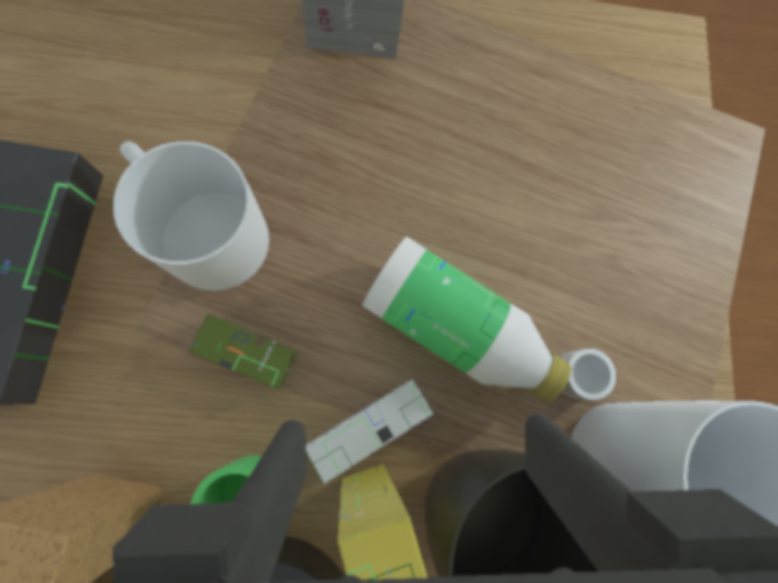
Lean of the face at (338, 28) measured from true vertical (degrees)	0°
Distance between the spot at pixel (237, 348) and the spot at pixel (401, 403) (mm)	112 millimetres
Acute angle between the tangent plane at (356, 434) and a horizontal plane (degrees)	0°
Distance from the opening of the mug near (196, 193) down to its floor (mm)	66 millimetres
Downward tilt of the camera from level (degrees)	77°
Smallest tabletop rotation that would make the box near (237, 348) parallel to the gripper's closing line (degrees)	23°
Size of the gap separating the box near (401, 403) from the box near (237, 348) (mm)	40 millimetres
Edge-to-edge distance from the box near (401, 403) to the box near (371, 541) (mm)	6 millimetres
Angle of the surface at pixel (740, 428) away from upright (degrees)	1°
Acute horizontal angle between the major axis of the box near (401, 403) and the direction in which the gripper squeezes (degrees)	30°
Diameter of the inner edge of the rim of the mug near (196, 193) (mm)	71 millimetres
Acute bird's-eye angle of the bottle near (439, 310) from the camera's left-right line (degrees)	33°
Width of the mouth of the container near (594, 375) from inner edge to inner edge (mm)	27 millimetres
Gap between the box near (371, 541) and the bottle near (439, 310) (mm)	78 millimetres
